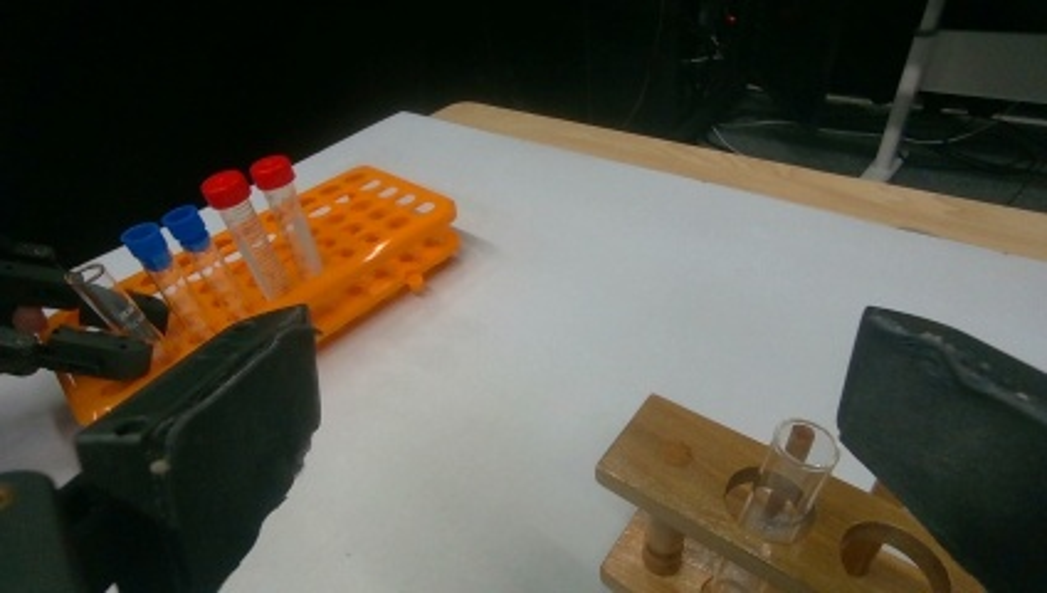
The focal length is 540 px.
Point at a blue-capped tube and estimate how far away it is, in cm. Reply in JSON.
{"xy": [183, 221], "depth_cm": 25.7}
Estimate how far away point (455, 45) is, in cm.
157.3
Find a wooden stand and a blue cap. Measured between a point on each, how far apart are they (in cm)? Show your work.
Wooden stand: pixel (677, 463), depth ~ 15.9 cm
Blue cap: pixel (144, 240), depth ~ 25.0 cm
Gap in the image plane ~ 23.5 cm
Depth gap = 25.0 - 15.9 = 9.1 cm
Total distance = sqrt(gap in the image plane**2 + depth gap**2) = sqrt(23.5**2 + 9.1**2) = 25.2 cm
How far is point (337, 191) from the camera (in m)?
0.415
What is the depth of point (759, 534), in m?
0.140
